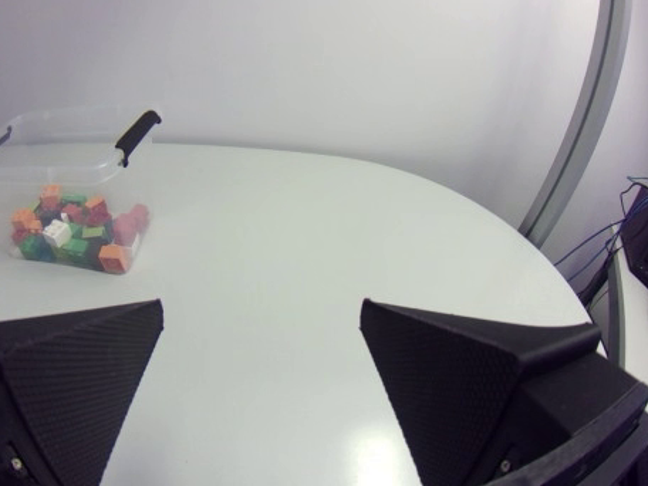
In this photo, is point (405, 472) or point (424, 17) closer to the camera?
point (405, 472)

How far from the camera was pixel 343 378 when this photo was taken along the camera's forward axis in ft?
1.095

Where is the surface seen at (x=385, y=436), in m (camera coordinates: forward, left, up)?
(0.290, -0.072, -0.200)

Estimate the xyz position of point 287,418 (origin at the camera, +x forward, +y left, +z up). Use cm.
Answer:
(28.8, 2.9, -17.6)

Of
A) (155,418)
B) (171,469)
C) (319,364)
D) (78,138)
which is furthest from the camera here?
(78,138)

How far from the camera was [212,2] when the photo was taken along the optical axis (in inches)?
18.09

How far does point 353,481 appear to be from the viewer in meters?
0.250

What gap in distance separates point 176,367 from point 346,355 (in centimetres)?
18.7

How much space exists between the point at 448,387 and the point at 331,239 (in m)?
0.430

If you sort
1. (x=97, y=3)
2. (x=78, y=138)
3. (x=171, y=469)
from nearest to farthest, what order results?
(x=171, y=469), (x=78, y=138), (x=97, y=3)

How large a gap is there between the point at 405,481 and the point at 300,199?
0.457 metres

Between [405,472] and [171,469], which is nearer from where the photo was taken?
[171,469]

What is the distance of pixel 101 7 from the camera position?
0.409 meters

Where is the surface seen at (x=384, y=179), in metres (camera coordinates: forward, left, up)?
(0.664, -0.129, 0.130)

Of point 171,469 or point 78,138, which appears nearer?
point 171,469

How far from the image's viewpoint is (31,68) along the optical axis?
44.6cm

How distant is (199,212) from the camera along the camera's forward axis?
488 millimetres

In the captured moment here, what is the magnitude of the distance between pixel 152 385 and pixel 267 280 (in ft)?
0.649

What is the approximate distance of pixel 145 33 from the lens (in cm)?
47.5

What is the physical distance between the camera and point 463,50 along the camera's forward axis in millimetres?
564

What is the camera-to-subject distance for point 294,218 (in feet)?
1.706

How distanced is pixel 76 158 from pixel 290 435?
49.0 cm

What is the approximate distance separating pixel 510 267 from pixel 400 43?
1.576 feet
